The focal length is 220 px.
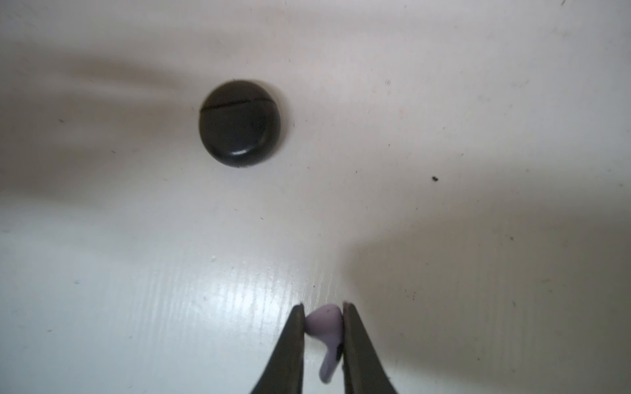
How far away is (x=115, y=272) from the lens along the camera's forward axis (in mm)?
146

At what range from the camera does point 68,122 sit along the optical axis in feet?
0.527

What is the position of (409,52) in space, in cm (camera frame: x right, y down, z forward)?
(5.5, -8.3, 14.2)

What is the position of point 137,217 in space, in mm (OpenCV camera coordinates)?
(-124, 17, 148)

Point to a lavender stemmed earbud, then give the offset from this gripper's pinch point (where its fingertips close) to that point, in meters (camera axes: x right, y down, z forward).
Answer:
[326, 327], offset (0.002, -0.001, -0.008)

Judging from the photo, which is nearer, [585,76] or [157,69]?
[585,76]

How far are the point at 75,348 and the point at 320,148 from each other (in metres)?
0.200

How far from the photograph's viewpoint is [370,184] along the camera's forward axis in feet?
0.445

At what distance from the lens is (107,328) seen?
5.62 inches

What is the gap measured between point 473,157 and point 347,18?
11.6 cm

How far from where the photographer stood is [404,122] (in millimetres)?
137

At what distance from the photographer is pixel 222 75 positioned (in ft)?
0.500

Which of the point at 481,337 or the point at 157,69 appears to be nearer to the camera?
the point at 481,337

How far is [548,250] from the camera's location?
123 mm

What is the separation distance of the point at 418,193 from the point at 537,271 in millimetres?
74

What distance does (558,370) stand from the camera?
0.117 m

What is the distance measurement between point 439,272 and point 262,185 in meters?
0.117
